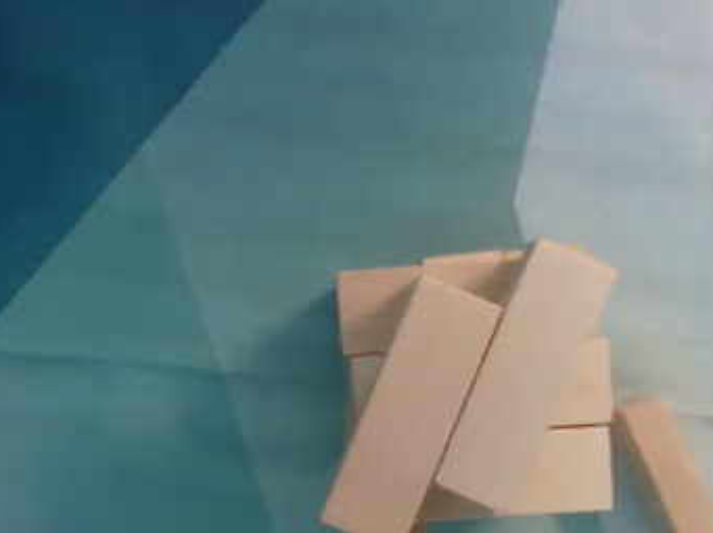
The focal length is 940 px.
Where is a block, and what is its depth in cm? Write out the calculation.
Position in the image: (649, 439)
Edges: (651, 515), (706, 489)
Size in pixels = √((706 − 651)² + (515 − 489)²) = 61 px
Actual size ≈ 2.1 cm
Distance from the camera = focal length × actual size ÷ size in pixels = 940 × 2.1 ÷ 61 = 32.4 cm
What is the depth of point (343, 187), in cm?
34.7
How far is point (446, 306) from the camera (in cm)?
26.2
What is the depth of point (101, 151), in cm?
34.5
